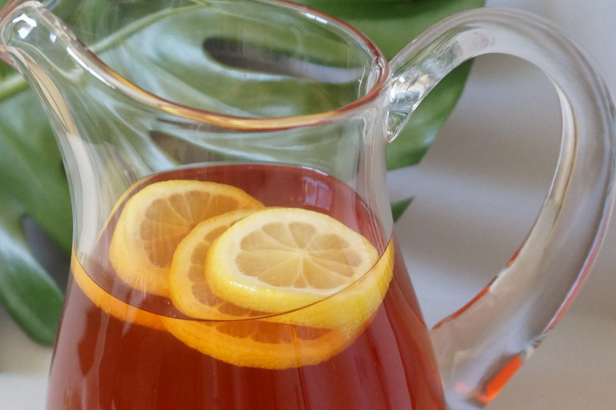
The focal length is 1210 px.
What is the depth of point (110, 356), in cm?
38.9
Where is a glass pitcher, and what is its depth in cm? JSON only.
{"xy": [266, 300], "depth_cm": 37.3}
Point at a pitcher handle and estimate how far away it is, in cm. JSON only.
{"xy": [559, 220], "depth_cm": 40.4}
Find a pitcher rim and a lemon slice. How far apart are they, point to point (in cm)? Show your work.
Pitcher rim: pixel (190, 109), depth ~ 35.7 cm
Lemon slice: pixel (260, 341), depth ~ 36.9 cm
Difference across the image ~ 7.3 cm
Depth difference = 36.9 - 35.7 = 1.2 cm
Total distance = sqrt(difference across the image**2 + depth difference**2) = sqrt(7.3**2 + 1.2**2) = 7.4 cm
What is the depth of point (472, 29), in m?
0.384
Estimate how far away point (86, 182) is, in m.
0.408
